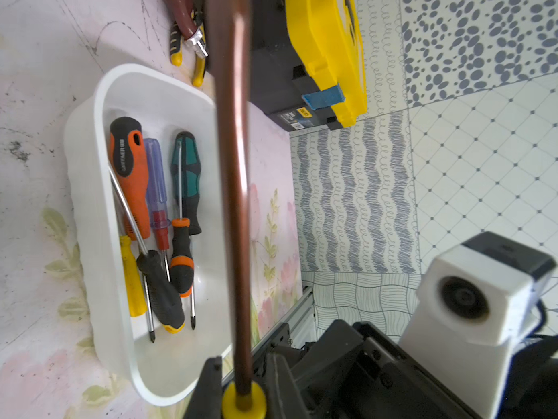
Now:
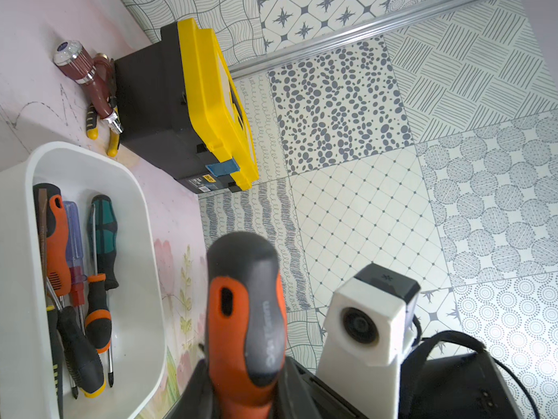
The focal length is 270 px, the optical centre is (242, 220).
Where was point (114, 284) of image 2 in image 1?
[197, 230]
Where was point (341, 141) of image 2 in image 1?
[502, 53]
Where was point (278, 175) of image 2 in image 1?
[393, 108]
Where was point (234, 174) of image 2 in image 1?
[335, 107]
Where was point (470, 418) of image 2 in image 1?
moved
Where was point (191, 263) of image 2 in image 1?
[277, 209]
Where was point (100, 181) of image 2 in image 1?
[182, 115]
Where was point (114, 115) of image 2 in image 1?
[199, 34]
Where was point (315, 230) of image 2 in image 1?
[437, 181]
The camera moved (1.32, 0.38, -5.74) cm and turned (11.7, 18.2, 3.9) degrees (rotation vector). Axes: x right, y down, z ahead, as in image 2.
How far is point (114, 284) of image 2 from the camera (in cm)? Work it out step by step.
In image 1: (197, 230)
Lens distortion: small
Corrected for the turn = (197, 230) rotated by (-11.7, -18.2, -3.9) degrees = (100, 298)
Disparity in x = 100 − 114 = -14 px
Pixels from centre = 100 − 242 = -142 px
Depth = (focal length × move right − pixels from centre × move ahead) ÷ disparity = (270 × 1.32 − (-142) × (-5.74)) ÷ (-14) = (356.4 − 815.08) ÷ (-14) = -458.68 ÷ (-14) = 32.8 cm
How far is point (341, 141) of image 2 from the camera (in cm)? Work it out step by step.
In image 1: (502, 53)
Lens distortion: small, but non-square pixels can throw off triangulation
Depth ≈ 77.7 cm
